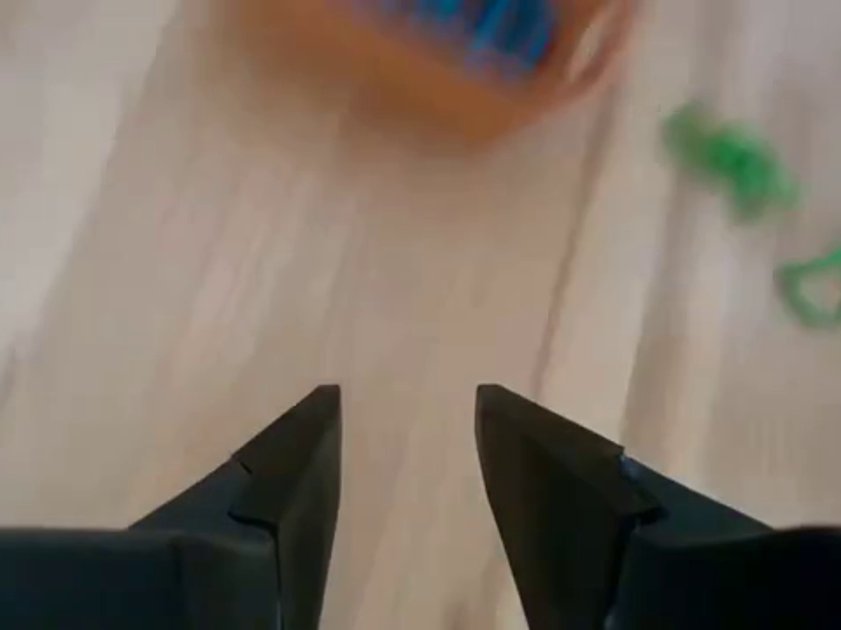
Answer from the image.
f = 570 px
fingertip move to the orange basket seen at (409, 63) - 0.8 cm to the right, then 7.2 cm up, then 12.2 cm forward.
